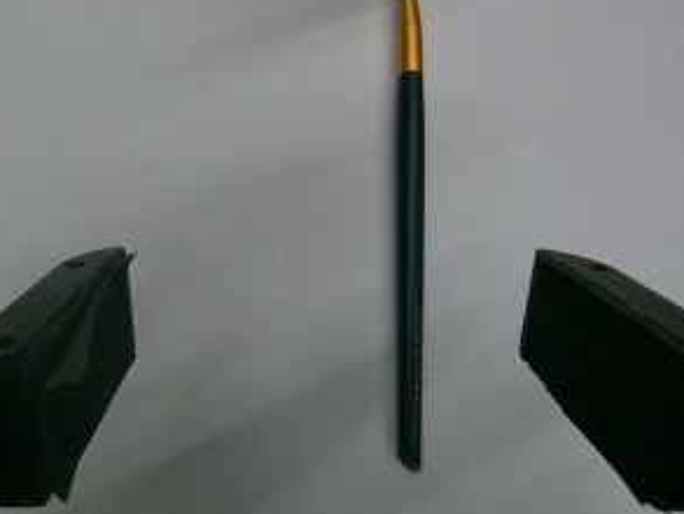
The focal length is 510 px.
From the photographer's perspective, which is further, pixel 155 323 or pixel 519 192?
pixel 519 192

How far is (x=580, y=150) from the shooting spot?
6.39 inches

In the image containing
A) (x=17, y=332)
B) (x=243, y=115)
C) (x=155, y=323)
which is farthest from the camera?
(x=243, y=115)

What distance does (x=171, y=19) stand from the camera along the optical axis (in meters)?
0.151

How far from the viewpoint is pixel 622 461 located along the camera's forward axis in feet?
0.260

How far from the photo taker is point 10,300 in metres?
0.113

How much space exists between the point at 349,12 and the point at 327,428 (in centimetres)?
12.8

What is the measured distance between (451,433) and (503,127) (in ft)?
0.300

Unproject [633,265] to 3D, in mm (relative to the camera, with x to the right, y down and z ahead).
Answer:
(81, 2, 152)

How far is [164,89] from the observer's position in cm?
14.2

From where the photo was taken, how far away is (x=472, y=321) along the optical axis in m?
0.136

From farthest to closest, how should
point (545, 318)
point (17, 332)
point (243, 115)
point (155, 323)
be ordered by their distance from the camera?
point (243, 115) > point (155, 323) > point (545, 318) > point (17, 332)

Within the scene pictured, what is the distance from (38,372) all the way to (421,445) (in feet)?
0.291

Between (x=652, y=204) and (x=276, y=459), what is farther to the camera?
(x=652, y=204)

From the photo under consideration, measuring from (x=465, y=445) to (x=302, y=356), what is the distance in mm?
44

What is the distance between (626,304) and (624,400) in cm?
1.4

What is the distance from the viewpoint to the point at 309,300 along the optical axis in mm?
129

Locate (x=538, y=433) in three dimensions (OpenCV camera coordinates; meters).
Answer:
(0.047, 0.043, 0.129)

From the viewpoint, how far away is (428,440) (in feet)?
0.403

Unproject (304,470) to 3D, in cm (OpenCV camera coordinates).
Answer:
(-0.9, 4.8, 11.4)

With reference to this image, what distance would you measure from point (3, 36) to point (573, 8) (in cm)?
18.6

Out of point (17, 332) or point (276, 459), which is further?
point (276, 459)

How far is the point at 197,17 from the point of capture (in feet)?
0.503
